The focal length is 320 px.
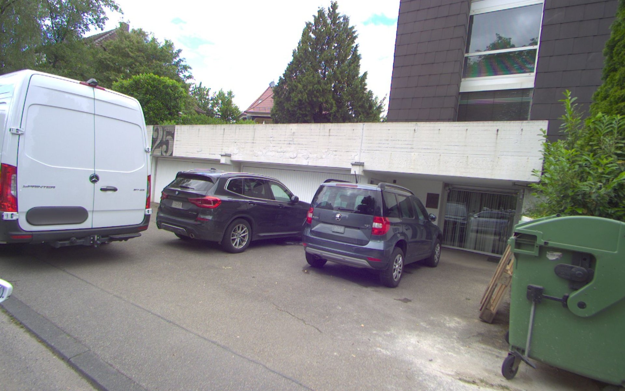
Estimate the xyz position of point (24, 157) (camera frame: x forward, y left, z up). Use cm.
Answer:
(408, 368, 57)

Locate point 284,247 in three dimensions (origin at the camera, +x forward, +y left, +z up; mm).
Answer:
(7988, 721, -1039)

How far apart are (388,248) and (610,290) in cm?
283

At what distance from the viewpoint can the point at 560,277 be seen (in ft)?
8.46

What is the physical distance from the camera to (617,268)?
7.64 feet

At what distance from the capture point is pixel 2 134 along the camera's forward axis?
4.00 m

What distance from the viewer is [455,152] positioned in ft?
26.5

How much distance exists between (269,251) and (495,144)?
5.85 m

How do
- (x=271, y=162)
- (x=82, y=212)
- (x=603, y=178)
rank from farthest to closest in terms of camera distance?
(x=271, y=162) > (x=82, y=212) > (x=603, y=178)

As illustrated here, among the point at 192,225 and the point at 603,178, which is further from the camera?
the point at 192,225

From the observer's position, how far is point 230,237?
6399 millimetres

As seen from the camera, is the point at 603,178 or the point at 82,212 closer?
the point at 603,178

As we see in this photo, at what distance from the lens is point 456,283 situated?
6.10 m

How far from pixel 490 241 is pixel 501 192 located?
1.52 metres

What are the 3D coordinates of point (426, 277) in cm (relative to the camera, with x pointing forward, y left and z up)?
(644, -226, -141)

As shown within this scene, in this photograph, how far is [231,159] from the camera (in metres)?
12.0

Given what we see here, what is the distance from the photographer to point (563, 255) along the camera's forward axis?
8.53 ft

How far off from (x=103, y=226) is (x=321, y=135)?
665cm

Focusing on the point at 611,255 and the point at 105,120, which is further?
the point at 105,120

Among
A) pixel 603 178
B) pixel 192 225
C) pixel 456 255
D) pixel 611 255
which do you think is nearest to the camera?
pixel 611 255

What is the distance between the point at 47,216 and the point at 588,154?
22.8 feet

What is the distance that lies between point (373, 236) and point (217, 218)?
301 cm

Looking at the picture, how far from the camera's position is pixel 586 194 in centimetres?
385
